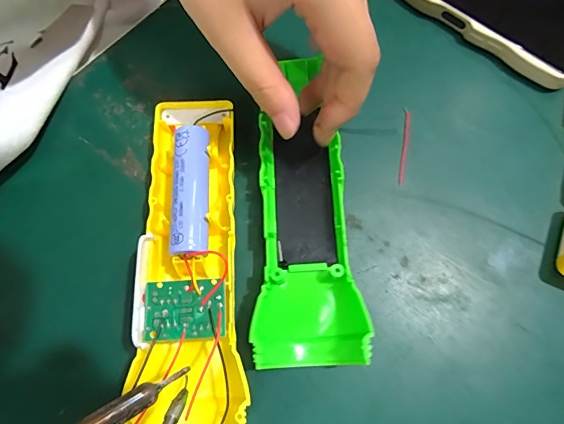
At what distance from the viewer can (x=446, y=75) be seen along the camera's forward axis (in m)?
0.245

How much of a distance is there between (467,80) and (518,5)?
0.111 m

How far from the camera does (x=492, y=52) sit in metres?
0.245

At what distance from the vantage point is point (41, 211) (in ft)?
0.703

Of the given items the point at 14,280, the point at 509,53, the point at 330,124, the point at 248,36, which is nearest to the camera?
the point at 248,36

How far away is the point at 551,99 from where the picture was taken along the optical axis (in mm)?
240

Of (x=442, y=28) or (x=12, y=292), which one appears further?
(x=442, y=28)

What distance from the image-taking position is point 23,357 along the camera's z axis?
19.2 centimetres

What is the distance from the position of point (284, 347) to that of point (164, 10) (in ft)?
0.712

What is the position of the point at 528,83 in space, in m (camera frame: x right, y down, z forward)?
(0.152, -0.079, 0.242)

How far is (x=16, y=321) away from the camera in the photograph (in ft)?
0.649

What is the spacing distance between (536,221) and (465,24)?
0.418 feet

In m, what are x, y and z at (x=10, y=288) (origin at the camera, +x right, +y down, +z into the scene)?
(-0.141, 0.040, 0.202)

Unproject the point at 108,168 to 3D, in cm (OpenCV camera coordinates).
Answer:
(-9.8, -2.4, 22.0)

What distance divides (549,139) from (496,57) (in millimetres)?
60

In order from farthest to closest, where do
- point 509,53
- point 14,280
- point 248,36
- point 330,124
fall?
1. point 509,53
2. point 14,280
3. point 330,124
4. point 248,36

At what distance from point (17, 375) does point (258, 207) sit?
5.63 inches

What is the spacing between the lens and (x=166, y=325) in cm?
17.1

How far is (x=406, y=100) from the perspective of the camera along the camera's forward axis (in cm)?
23.9

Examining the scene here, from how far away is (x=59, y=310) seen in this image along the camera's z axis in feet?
0.655

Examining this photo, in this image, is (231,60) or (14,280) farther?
(14,280)

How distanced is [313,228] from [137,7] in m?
0.221

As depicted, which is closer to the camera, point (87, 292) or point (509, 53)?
point (87, 292)
